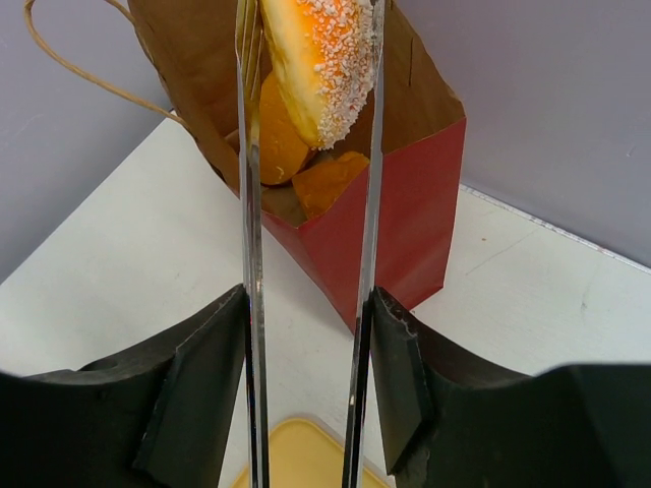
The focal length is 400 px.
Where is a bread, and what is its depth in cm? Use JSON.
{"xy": [319, 40], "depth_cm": 15.5}
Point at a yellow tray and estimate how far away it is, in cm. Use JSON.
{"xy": [306, 458], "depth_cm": 39.5}
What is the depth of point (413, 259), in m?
0.327
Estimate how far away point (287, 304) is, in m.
0.473
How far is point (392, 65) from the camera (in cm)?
31.6
